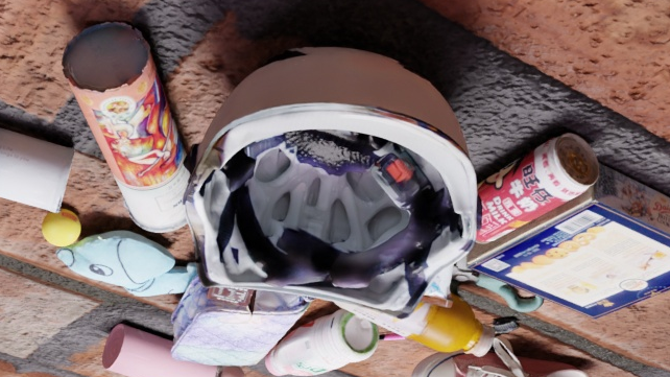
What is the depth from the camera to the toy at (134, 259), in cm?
107.4
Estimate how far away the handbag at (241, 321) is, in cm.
113.7
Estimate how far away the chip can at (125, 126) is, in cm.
81.9
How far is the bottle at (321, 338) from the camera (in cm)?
122.4
